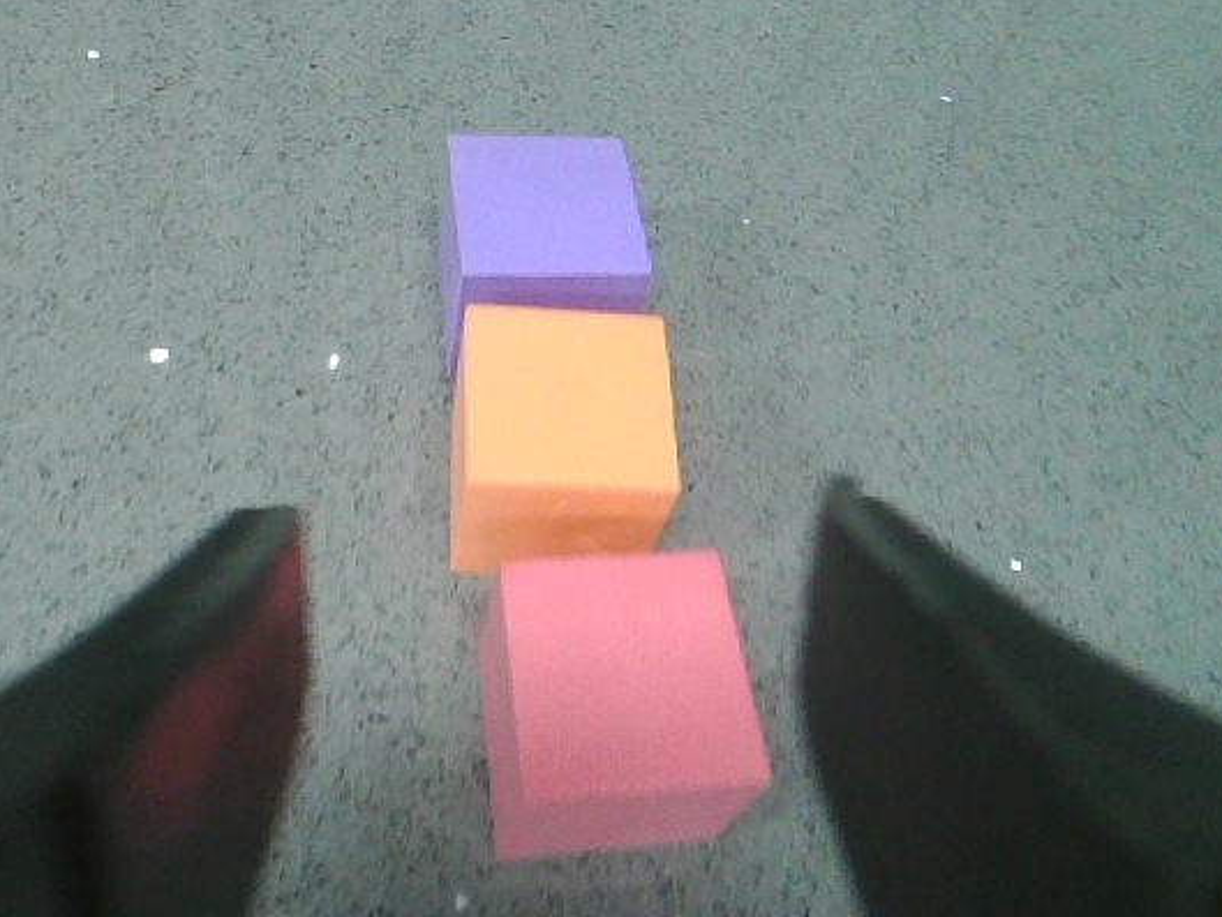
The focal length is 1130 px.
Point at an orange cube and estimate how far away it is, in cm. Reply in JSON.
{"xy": [564, 467], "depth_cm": 30.4}
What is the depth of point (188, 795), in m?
0.084
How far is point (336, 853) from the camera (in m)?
0.295
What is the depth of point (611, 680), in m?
0.273
